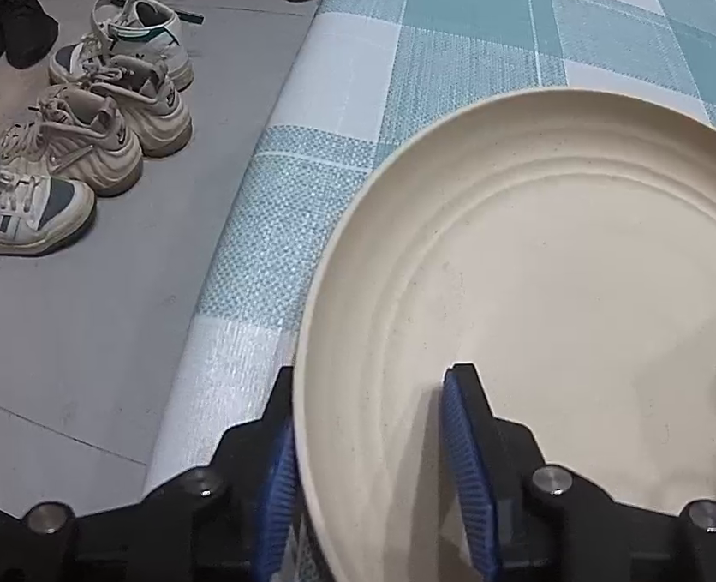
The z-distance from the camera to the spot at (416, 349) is 13.3 cm.
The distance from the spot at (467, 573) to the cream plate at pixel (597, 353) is 7.0 cm.
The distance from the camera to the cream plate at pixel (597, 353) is 13.7 cm.
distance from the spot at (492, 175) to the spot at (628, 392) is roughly 7.7 cm
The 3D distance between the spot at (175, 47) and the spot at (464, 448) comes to 80.0 cm.
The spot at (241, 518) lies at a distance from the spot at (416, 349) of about 6.8 cm.
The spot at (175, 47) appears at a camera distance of 71.7 cm.
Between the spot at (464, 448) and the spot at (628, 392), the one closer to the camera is the spot at (464, 448).
